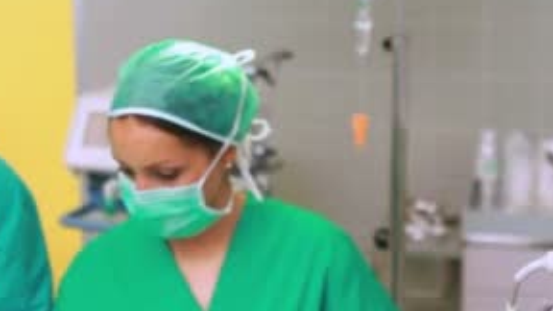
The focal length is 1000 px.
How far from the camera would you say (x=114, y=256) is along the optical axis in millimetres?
1484

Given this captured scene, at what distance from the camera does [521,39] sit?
9.58 ft

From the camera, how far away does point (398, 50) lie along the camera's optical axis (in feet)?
7.64

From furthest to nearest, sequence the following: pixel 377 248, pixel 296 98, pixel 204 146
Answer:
pixel 296 98, pixel 377 248, pixel 204 146

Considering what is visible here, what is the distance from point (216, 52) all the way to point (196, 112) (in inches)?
4.9

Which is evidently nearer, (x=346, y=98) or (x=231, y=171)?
(x=231, y=171)

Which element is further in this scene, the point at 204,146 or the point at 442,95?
the point at 442,95

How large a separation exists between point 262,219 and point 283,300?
0.13 meters

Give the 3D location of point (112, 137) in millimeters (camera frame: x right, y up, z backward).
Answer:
(-228, 26, -1432)

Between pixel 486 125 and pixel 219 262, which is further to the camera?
pixel 486 125

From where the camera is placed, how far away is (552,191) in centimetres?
267

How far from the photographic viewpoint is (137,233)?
4.91 ft

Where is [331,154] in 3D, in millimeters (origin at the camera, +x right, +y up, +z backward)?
(169, 3, -3084)

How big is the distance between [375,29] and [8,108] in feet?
4.12

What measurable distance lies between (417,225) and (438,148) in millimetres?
335

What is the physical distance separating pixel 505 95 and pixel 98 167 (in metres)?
1.21

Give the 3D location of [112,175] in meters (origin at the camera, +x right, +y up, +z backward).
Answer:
(-0.42, -0.05, -2.62)

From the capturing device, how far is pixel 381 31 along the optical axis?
2.96 m

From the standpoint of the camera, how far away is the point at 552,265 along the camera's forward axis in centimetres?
108

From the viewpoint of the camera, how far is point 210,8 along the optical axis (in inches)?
122

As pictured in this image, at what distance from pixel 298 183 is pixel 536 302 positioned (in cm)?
96

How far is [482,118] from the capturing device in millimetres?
2977

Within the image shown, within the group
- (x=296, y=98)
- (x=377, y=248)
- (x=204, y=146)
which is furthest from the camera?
(x=296, y=98)
